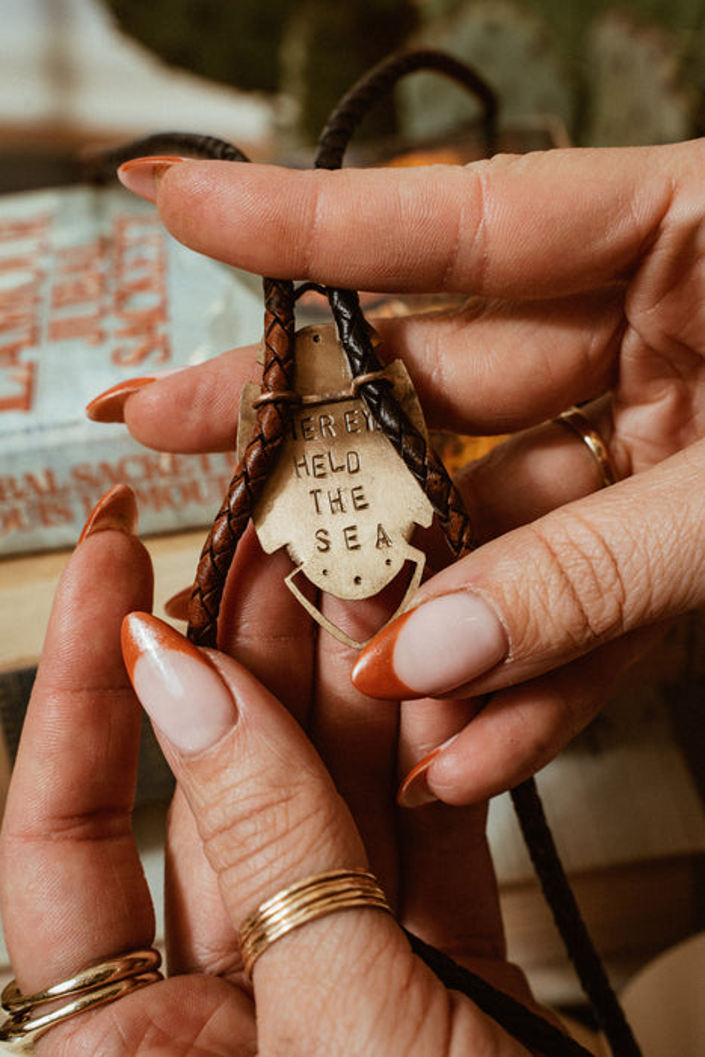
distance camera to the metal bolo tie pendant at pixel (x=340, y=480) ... 20.0 cm.
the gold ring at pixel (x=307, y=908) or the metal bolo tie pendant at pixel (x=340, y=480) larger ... The metal bolo tie pendant.
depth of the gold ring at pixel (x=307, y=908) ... 17.9 cm.
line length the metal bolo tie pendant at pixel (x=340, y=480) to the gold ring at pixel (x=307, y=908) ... 6.2 cm.
